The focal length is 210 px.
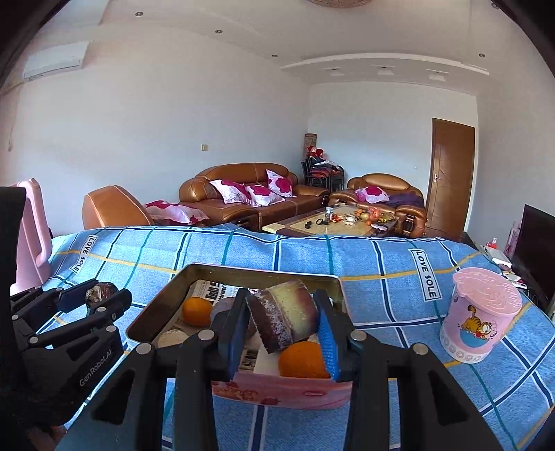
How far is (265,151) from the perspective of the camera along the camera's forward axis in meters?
3.405

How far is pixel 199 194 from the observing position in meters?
2.239

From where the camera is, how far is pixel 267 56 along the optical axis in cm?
265.5

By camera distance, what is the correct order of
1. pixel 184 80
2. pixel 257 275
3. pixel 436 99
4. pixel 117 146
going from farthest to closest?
pixel 436 99
pixel 184 80
pixel 117 146
pixel 257 275

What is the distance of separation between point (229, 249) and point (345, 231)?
1348 mm

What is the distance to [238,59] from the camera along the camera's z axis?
2.382 m

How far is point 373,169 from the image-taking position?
12.152ft

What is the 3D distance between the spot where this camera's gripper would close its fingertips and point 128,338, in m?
0.142

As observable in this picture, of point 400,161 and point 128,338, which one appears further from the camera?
point 400,161

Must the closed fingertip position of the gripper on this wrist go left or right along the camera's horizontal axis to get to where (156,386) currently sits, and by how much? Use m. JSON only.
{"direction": "left", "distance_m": 0.044}

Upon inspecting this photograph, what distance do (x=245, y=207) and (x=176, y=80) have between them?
1888mm

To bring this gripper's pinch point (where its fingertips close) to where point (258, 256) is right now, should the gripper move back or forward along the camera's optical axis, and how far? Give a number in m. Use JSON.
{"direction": "forward", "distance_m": 0.179}

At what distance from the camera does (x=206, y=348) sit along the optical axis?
0.069 metres

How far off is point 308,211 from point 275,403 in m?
2.941

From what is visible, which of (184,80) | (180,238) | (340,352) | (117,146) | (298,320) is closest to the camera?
(340,352)

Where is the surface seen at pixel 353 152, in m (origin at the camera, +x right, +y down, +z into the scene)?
(1.479, -1.729, 3.823)

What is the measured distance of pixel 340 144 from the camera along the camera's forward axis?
3.926 metres

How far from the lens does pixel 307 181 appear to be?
3.927 metres

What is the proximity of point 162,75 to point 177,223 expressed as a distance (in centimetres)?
198.4

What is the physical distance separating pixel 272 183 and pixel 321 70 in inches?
102.01

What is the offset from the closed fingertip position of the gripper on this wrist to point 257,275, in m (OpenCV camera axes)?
(-0.029, 0.009, 0.136)

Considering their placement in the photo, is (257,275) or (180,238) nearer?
(257,275)

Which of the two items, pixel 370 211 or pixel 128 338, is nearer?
pixel 128 338

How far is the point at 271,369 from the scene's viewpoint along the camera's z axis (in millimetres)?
173

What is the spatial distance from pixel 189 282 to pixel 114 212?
99.4 centimetres

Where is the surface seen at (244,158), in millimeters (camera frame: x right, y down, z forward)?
(-550, -1231, 3086)

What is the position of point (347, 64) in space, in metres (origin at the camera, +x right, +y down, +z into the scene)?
(1.183, -3.066, 2.676)
